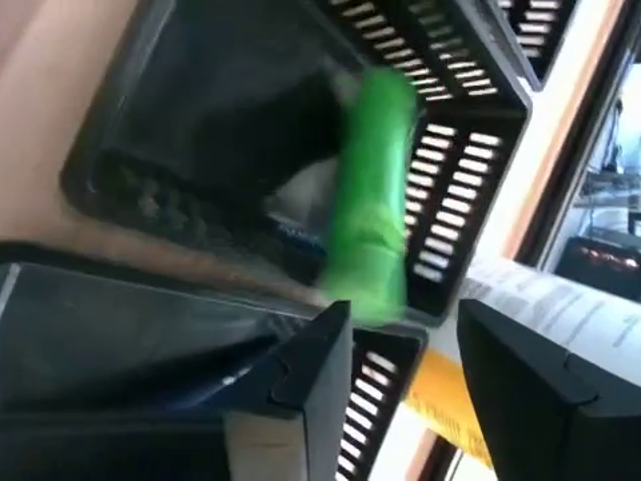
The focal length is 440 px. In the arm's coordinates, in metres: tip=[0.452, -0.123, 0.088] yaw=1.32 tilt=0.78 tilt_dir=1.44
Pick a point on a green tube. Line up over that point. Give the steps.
Green tube: pixel (373, 187)
Spot straight below the gripper: (235, 242)
Offset right in the image ~ 0.031 m
Offset up in the image ~ 0.023 m
Image right, in the arm's axes = (cos(yaw), sin(yaw)) = (cos(1.32), sin(1.32)) = (0.248, 0.969)
Image up, in the arm's axes = (-sin(yaw), cos(yaw)) = (-0.969, 0.248)
Move = offset right * image right + offset up * image up = 0.031 * (0.248, 0.969) + 0.023 * (-0.969, 0.248) = (-0.015, 0.036) m
Target = tip + move = (0.452, -0.123) + (-0.015, 0.036) = (0.437, -0.087) m
Length of the move = sqrt((-0.015)**2 + 0.036**2) = 0.039 m
Lined up before the move (within 0.02 m)? 0.039 >= 0.02, so no
